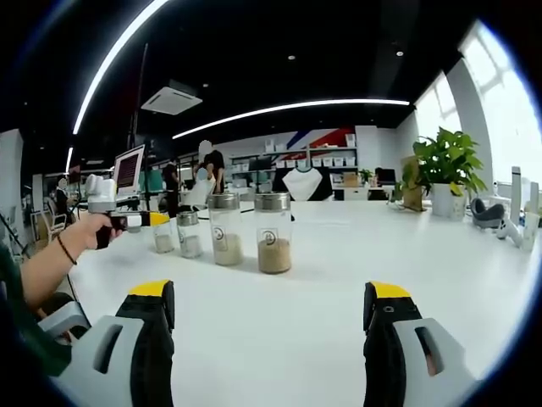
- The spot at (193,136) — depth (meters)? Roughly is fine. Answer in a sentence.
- Along the camera's viewing axis, the spot at (193,136) is 4.8 m out.
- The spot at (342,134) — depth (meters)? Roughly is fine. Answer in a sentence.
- Along the camera's viewing axis, the spot at (342,134) is 4.4 m out.
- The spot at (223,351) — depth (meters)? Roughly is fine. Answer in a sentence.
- Along the camera's viewing axis, the spot at (223,351) is 0.1 m out.
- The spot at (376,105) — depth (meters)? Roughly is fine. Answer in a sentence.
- Along the camera's viewing axis, the spot at (376,105) is 3.3 m out.
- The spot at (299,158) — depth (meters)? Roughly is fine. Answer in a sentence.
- Along the camera's viewing axis, the spot at (299,158) is 4.9 m out.
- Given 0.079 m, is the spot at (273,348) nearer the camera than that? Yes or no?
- no
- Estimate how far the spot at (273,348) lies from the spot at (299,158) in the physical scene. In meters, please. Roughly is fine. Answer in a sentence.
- Taking depth into account, the spot at (299,158) and the spot at (273,348) are 5.1 m apart.
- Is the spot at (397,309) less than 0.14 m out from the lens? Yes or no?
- yes
